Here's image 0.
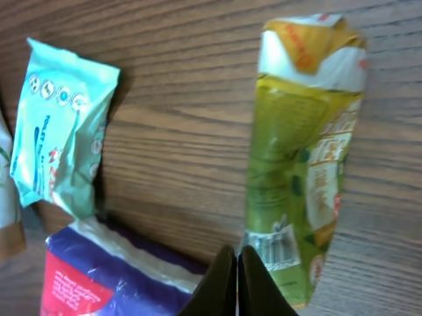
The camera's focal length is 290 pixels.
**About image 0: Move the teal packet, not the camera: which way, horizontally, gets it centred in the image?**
right

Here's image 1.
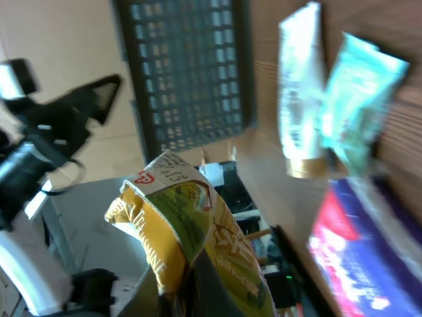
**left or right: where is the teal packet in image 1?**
right

